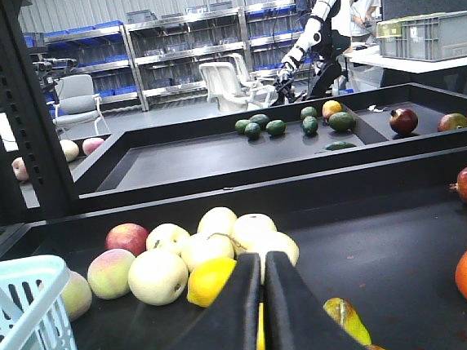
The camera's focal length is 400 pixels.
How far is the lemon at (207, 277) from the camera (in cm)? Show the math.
True span ≈ 7.4 cm
Opposite edges: (193, 303), (220, 257)
Span in pixels = √((220 - 193)² + (303 - 257)²) = 53 px
Distance from the camera = focal length × true span / span in pixels = 400 × 7.4 / 53 = 55.8 cm
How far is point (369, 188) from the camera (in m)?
0.856
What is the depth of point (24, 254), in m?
0.779
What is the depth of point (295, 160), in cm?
94.4
